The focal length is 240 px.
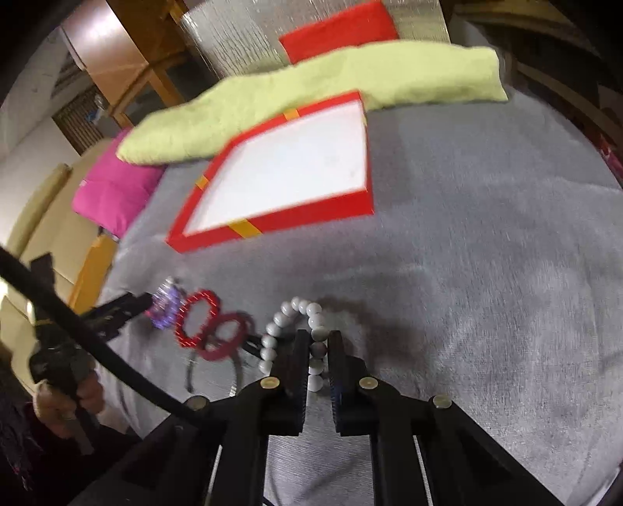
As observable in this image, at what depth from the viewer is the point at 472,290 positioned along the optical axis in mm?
131

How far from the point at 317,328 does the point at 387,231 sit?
0.317 feet

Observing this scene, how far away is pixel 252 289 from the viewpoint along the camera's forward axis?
0.20m

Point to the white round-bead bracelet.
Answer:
(290, 311)

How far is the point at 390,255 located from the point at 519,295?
0.328ft

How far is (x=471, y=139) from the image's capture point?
0.21 m

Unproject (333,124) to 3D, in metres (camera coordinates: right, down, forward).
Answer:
(0.026, -0.223, 0.304)

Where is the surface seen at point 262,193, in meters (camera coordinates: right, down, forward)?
(-0.065, -0.097, 0.271)

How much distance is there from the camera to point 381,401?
6.8 centimetres

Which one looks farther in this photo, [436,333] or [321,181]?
[321,181]

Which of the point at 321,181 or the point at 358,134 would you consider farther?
the point at 358,134

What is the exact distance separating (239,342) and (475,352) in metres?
0.15

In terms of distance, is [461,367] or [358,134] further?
[358,134]

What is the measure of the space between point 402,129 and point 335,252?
0.21m

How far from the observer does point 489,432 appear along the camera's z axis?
0.09 meters

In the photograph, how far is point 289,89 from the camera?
1.106ft

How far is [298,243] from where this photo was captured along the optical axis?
0.21 metres

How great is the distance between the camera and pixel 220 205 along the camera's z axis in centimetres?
29.9
